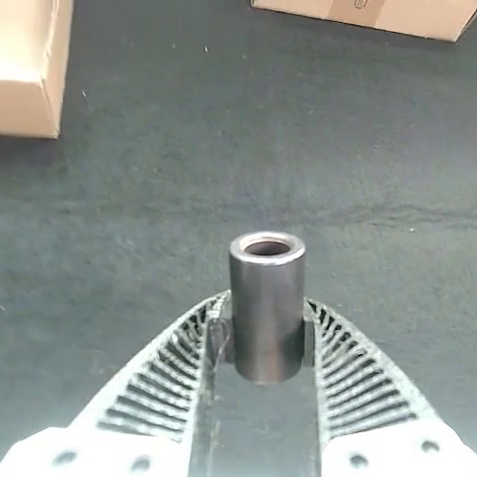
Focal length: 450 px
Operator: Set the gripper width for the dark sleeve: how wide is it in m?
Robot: 0.019 m
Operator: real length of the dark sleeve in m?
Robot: 0.041 m
